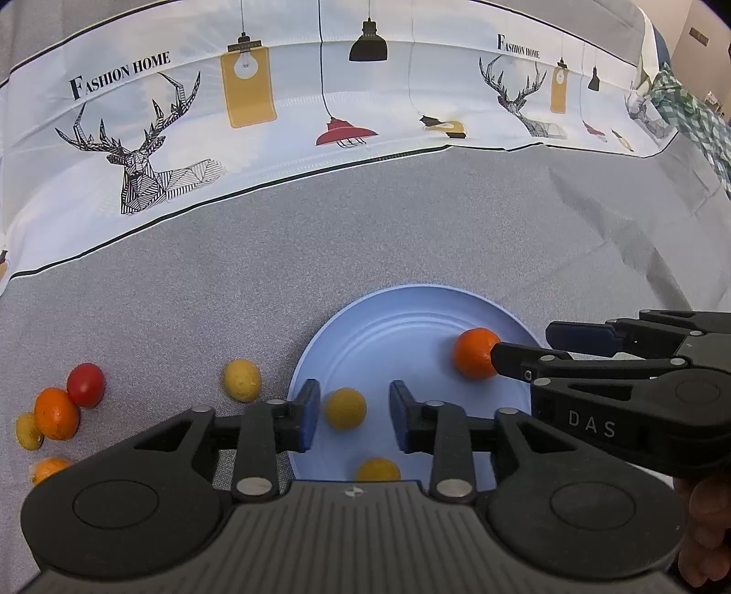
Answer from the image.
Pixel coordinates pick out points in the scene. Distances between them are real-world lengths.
Point [545, 342] to point [284, 370], how far?
Answer:
21.5cm.
Depth ordering question: point [569, 349] in front of point [598, 284] relative to the camera?
Answer:
Yes.
whether point [200, 153] is farther from the viewer than point [539, 334]
Answer:
Yes.
what's the real distance point [598, 284] to point [539, 334]
Answer:
12.4cm.
please estimate depth for point [284, 370]
Answer:
22.9cm.
